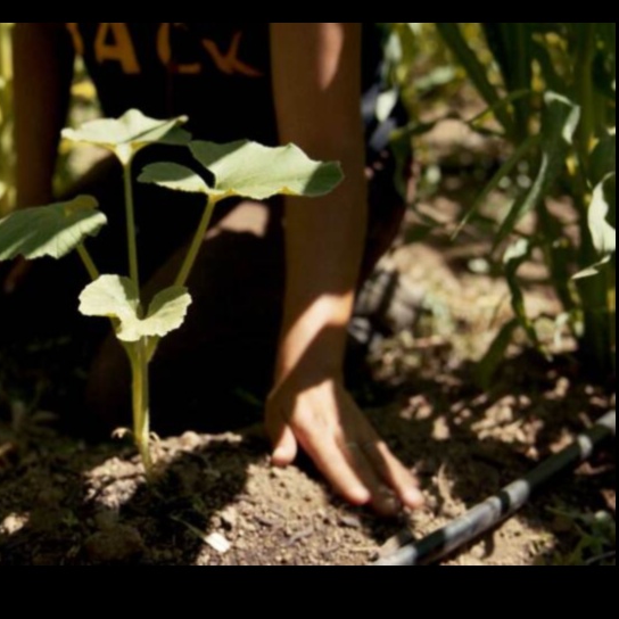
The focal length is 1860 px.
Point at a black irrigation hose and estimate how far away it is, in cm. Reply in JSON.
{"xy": [502, 501], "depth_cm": 168.2}
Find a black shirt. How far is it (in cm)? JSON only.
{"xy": [199, 74], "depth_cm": 194.5}
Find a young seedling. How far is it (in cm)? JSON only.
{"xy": [88, 220], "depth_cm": 151.2}
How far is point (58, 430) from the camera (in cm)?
192.8
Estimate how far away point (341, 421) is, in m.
1.667
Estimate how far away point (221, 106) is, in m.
1.948
